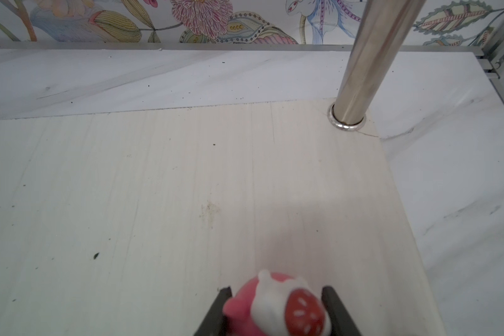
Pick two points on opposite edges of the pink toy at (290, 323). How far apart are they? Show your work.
Physical size: about 3.3 cm
Edges: (227, 323), (330, 323)
Size in the image = 330 - 227 = 103 px
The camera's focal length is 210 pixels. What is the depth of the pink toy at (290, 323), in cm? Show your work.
Distance = focal length * physical size / size in the image = 210 * 3.3 / 103 = 6.7 cm
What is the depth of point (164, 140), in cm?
16.6
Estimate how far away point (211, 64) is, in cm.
30.2
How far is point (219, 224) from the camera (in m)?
0.138
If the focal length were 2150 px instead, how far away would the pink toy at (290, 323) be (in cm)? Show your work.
Distance = focal length * physical size / size in the image = 2150 * 3.3 / 103 = 68.9 cm
